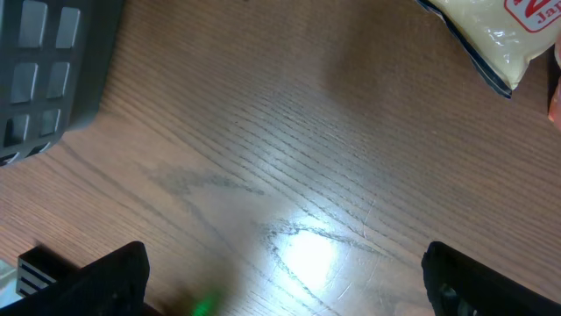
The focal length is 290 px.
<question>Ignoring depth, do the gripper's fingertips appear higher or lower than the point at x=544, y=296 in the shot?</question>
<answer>The gripper's fingertips are higher in the shot.</answer>
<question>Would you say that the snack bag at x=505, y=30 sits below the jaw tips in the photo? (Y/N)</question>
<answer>N.</answer>
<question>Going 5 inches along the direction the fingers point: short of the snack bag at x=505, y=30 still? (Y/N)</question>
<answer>N</answer>
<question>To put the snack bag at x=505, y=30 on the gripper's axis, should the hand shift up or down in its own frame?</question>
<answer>In the end effector's frame, the vertical direction toward the snack bag at x=505, y=30 is up.</answer>
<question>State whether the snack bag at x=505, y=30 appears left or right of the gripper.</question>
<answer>Compared with the jaws, the snack bag at x=505, y=30 is off to the right.</answer>
